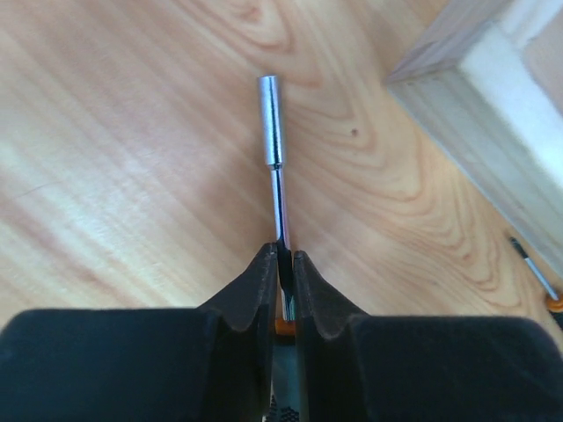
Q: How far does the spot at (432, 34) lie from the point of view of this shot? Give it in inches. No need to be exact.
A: 5 inches.
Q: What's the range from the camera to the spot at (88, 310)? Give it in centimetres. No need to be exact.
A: 3 centimetres.
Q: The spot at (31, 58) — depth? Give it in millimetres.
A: 121 millimetres.
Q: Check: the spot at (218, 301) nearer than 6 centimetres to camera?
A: No.
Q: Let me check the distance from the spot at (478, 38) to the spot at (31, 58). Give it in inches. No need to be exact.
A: 6 inches.
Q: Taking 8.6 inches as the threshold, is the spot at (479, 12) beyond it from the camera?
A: No.
